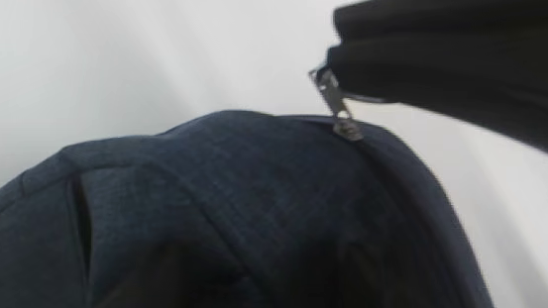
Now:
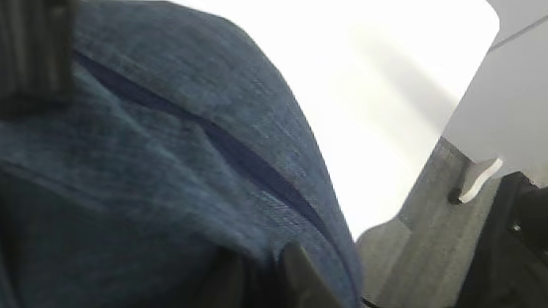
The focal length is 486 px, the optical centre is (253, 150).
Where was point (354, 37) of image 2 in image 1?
[481, 210]
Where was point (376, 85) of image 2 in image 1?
[495, 271]
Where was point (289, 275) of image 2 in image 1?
on the gripper
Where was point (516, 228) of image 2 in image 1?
out of view
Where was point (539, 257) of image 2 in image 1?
out of view
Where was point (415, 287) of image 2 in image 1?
out of view
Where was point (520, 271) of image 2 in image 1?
out of view
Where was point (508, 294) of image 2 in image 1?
out of view
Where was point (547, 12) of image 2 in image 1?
out of view
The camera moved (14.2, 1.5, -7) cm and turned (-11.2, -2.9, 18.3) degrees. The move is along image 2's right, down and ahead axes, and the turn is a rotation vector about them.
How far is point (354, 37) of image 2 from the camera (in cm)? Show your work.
In image 1: (481, 210)
Lens distortion: small
Corrected for the turn = (481, 210) rotated by (11.2, 2.9, -18.3) degrees = (506, 35)
Parallax in x = 506 - 354 = 152 px
Pixels from centre = 506 - 253 = 253 px
Depth = (focal length × move right - pixels from centre × move ahead) / parallax = (486 × 14.2 - 253 × (-7)) / 152 = (6901.2 - (-1771)) / 152 = 8672.2 / 152 = 57.1 cm
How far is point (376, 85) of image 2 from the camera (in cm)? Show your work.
In image 1: (495, 271)
Lens distortion: small
Corrected for the turn = (495, 271) rotated by (11.2, 2.9, -18.3) degrees = (534, 91)
Parallax in x = 534 - 376 = 158 px
Pixels from centre = 534 - 253 = 281 px
Depth = (focal length × move right - pixels from centre × move ahead) / parallax = (486 × 14.2 - 281 × (-7)) / 158 = (6901.2 - (-1967)) / 158 = 8868.2 / 158 = 56.1 cm
